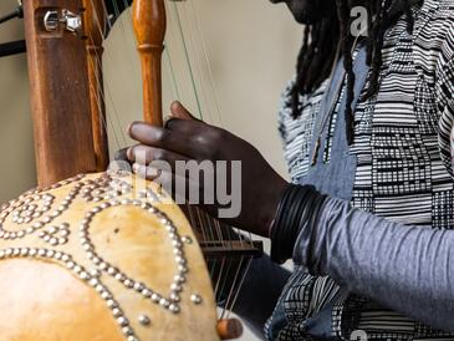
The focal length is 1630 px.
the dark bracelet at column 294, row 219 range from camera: 1592 mm
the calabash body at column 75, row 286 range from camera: 1390 mm
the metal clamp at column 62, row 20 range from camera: 1536 mm
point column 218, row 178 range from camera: 1581 mm
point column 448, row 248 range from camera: 1576 mm
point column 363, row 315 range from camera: 1712 mm
